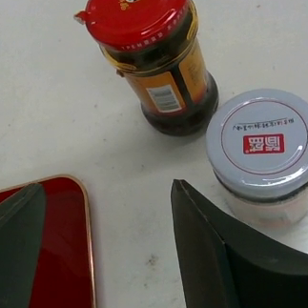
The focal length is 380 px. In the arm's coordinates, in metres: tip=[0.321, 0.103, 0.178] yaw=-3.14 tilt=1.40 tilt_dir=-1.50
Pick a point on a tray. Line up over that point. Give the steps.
Tray: at (64, 290)
Going straight down, the gripper lands at: (196, 264)
Gap right in the picture ≈ -0.108 m
Gap up in the picture ≈ -0.013 m
Picture right, in the arm's axes = (cos(yaw), sin(yaw)) = (cos(-3.14), sin(-3.14)) = (-1.000, -0.002)
Picture up, in the arm's axes = (-sin(yaw), cos(yaw)) = (0.002, -1.000)
Move = gap right × picture right + gap up × picture up = -0.108 × (-1.000, -0.002) + (-0.013) × (0.002, -1.000) = (0.108, 0.013) m
Target = tip + move = (0.321, 0.103) + (0.108, 0.013) = (0.429, 0.116) m
Length of the move = √(0.108² + 0.013²) = 0.109 m
Lined up before the move (within 0.02 m)? 0.109 ≥ 0.02, so no
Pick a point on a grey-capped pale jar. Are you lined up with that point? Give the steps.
Grey-capped pale jar: at (266, 152)
Going straight down, the gripper lands at: (196, 264)
Gap right in the picture ≈ 0.062 m
Gap up in the picture ≈ 0.036 m
Picture right, in the arm's axes = (cos(yaw), sin(yaw)) = (cos(-3.14), sin(-3.14)) = (-1.000, -0.002)
Picture up, in the arm's axes = (-sin(yaw), cos(yaw)) = (0.002, -1.000)
Move = gap right × picture right + gap up × picture up = 0.062 × (-1.000, -0.002) + 0.036 × (0.002, -1.000) = (-0.062, -0.036) m
Target = tip + move = (0.321, 0.103) + (-0.062, -0.036) = (0.259, 0.067) m
Length of the move = √((-0.062)² + (-0.036)²) = 0.072 m
Lined up (within 0.02 m)? 0.072 ≥ 0.02, so no
